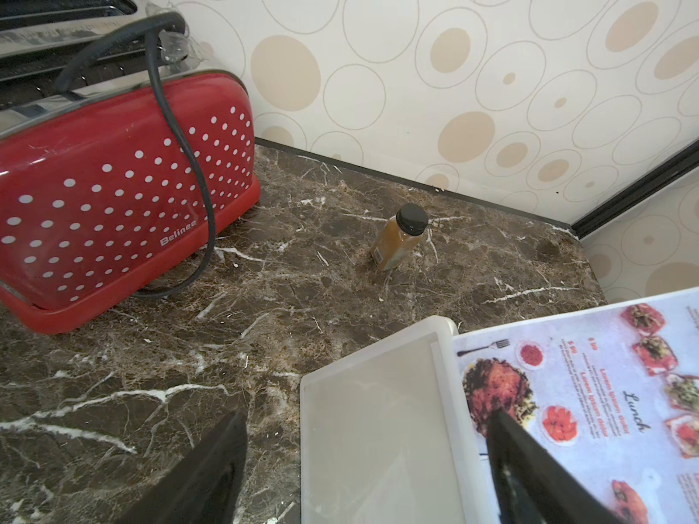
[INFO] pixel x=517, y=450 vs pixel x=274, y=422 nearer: pixel x=517, y=450
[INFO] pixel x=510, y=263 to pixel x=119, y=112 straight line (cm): 60.2
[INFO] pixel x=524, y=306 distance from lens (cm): 52.3
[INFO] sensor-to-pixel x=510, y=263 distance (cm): 56.5
